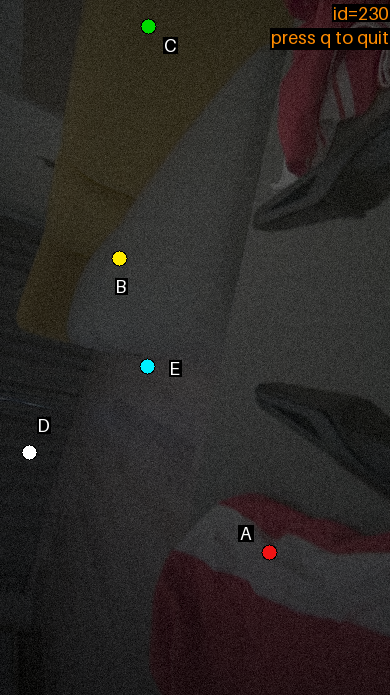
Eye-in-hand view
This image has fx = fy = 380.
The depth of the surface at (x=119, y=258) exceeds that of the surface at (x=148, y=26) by 19.4 in.
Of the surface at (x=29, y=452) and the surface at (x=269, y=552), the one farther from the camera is the surface at (x=29, y=452).
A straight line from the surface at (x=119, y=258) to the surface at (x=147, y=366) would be 31.0 in long.
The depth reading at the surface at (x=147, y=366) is 75.7 in.
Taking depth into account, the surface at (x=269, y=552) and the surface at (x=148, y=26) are 37.2 in apart.
